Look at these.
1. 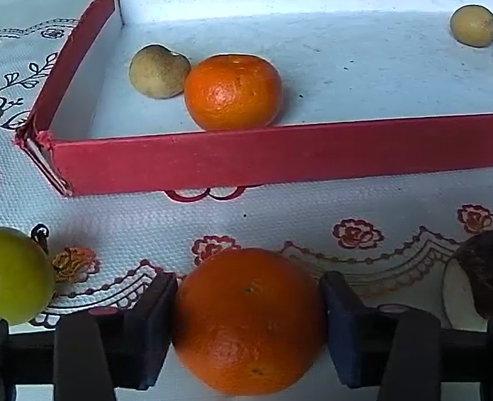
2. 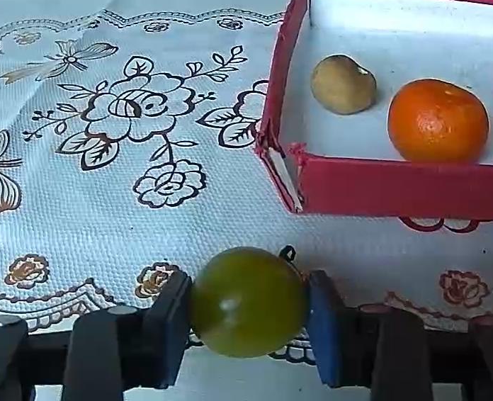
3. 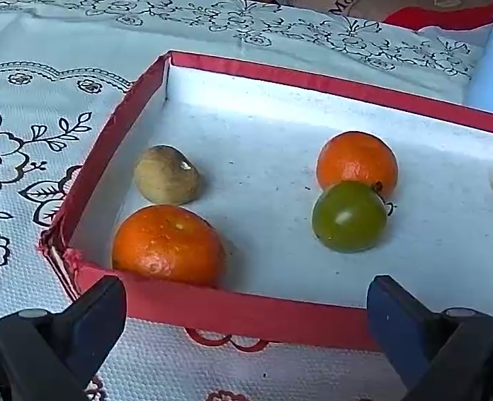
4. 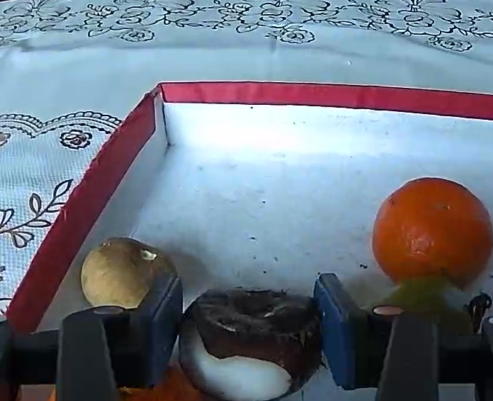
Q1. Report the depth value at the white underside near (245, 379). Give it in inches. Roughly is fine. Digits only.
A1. 5

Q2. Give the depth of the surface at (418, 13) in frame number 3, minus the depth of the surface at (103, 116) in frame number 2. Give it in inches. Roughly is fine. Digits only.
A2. 32

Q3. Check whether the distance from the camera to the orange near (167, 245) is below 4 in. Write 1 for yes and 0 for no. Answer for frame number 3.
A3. 0

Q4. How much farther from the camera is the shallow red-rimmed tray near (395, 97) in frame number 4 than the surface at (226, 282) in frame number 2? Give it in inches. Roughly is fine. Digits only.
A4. 4

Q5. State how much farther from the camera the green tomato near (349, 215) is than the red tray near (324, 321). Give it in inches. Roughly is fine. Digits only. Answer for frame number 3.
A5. 2

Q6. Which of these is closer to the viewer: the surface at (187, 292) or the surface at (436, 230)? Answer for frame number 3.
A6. surface at (187, 292)

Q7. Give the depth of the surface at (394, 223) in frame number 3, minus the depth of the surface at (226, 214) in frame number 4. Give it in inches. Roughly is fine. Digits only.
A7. 2

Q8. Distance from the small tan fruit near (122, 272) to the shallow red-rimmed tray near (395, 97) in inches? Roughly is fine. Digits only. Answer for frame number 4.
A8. 6

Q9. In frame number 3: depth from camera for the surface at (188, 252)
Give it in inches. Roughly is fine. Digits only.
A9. 8

